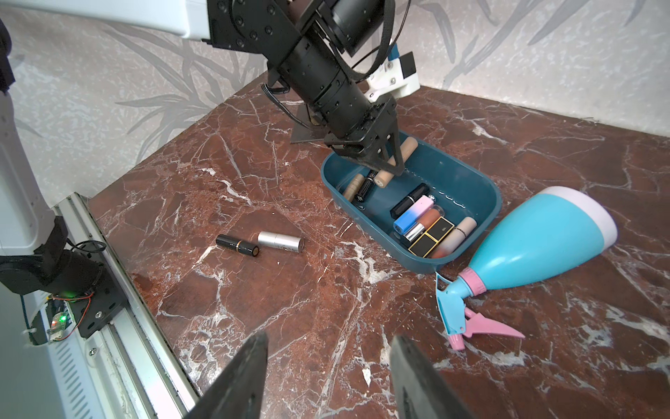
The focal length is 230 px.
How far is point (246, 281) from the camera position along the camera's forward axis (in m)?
0.38

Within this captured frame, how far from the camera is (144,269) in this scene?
0.43m

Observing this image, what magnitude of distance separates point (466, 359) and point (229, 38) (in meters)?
0.39

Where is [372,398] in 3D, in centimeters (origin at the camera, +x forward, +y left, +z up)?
(26.8, -5.2, -19.9)

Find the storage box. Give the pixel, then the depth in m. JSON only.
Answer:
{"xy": [461, 177], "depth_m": 0.355}

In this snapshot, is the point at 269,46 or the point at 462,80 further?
the point at 462,80

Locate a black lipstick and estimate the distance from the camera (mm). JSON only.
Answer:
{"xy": [237, 245], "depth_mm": 395}

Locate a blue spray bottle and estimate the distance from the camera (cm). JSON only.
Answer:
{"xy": [536, 239], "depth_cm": 26.2}

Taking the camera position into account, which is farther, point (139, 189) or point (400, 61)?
point (139, 189)

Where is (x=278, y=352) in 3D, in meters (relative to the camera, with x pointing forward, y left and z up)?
(0.313, 0.065, -0.174)

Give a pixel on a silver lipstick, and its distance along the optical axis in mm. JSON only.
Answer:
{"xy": [281, 242], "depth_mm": 383}

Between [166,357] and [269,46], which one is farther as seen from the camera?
[166,357]

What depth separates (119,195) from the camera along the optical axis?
0.56 metres

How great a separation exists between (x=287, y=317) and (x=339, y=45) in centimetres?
32.1

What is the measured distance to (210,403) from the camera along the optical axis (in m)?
0.06

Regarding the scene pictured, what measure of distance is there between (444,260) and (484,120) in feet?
1.17

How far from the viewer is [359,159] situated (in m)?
0.30

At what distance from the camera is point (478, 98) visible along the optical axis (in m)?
0.52

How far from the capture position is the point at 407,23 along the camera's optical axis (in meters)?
0.55

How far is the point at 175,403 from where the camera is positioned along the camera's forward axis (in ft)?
0.98

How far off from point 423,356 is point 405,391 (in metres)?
0.01

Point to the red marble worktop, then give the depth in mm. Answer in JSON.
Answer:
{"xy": [290, 308], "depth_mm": 341}
